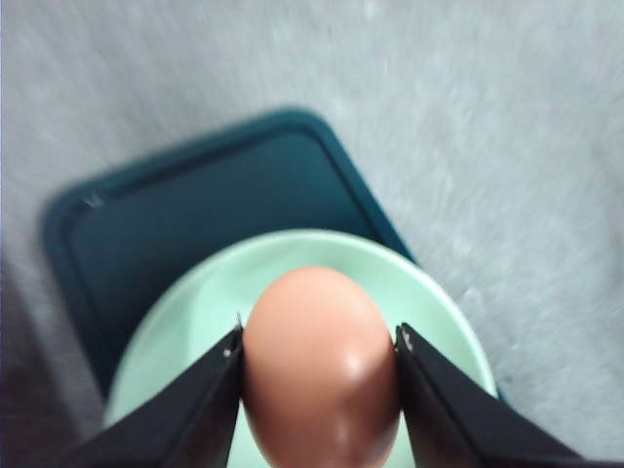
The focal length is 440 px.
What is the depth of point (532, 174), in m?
0.284
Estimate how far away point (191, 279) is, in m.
0.170
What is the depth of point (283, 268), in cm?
19.3
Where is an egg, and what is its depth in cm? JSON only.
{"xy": [322, 380], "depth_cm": 10.3}
